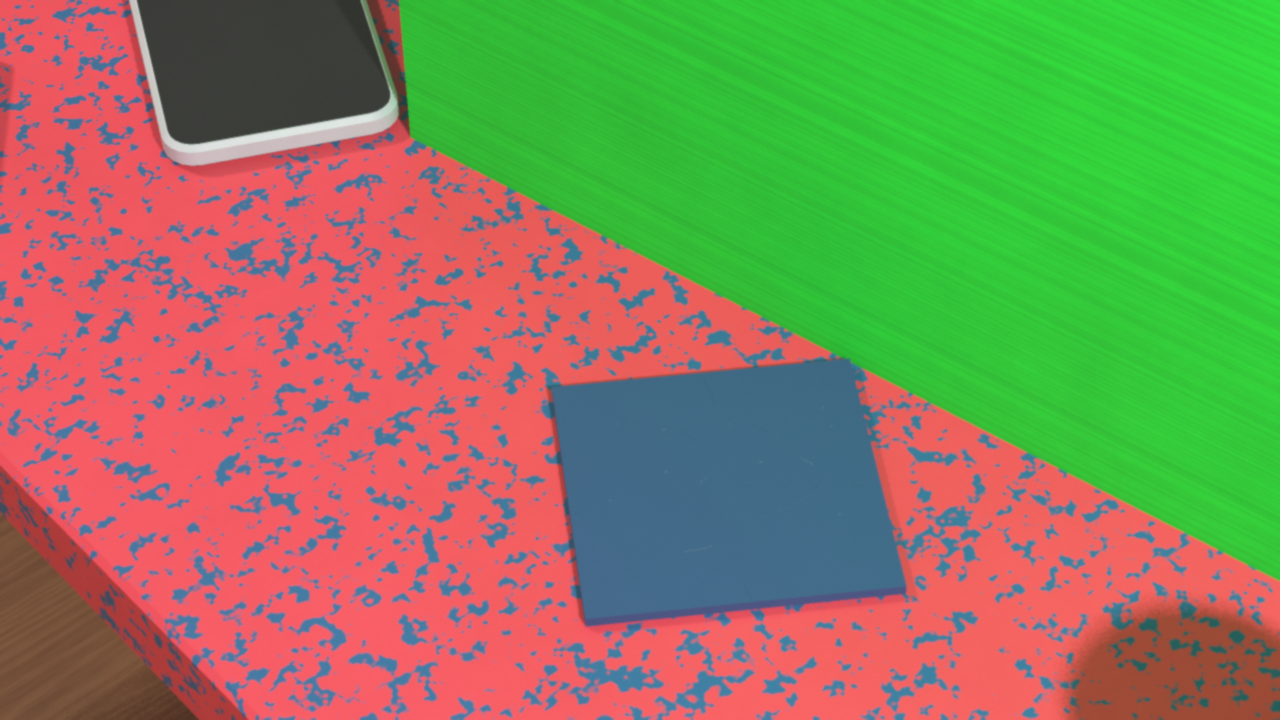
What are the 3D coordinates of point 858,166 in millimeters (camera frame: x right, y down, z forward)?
(57, -50, 742)

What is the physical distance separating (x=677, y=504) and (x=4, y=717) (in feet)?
2.691

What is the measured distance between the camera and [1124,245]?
2.290 ft

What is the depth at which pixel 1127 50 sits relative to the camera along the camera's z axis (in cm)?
66.0

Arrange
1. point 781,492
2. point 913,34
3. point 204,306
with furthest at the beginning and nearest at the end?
point 204,306, point 781,492, point 913,34

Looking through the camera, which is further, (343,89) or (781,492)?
(343,89)

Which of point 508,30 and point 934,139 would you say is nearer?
point 934,139

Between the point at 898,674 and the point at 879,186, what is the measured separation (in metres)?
0.127

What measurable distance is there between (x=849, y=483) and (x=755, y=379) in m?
0.045

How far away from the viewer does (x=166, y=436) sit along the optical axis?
30.48 inches

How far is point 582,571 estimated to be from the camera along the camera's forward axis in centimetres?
73.5

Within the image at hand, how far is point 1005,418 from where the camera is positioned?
76.5cm

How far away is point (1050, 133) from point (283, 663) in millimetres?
232

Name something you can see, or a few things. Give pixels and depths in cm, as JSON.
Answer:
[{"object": "tile", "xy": [723, 493], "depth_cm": 75.4}]

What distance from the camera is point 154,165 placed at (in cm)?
85.2

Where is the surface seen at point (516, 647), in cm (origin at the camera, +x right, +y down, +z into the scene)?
(-3.1, 7.3, 72.1)

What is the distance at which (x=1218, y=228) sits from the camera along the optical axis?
0.675 m

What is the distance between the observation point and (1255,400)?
0.701 metres
